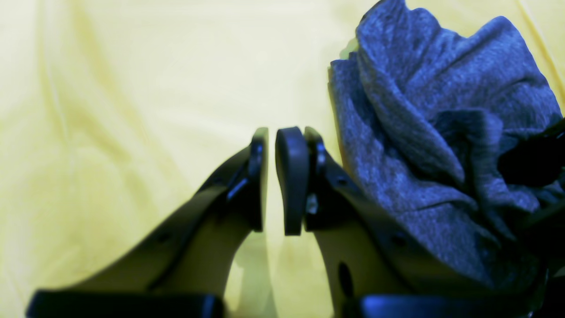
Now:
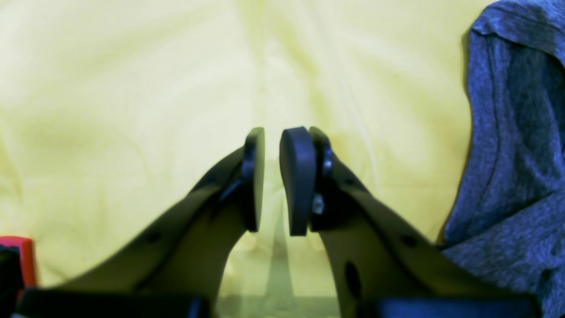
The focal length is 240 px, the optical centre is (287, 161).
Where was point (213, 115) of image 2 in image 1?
[24, 223]
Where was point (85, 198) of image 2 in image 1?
out of view
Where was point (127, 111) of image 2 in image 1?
out of view
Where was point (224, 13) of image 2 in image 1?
[33, 121]
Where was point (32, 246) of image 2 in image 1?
out of view
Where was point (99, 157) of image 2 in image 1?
out of view
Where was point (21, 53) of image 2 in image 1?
out of view
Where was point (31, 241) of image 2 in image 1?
out of view
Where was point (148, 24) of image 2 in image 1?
out of view
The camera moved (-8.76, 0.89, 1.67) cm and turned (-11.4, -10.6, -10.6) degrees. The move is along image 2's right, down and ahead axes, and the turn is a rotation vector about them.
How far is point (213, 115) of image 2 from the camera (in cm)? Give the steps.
In image 1: (24, 223)
Lens distortion: too large to triangulate
Depth ~ 16.1 cm
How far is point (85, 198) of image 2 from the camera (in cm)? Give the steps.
In image 1: out of view, so can't triangulate
Depth ~ 16.1 cm
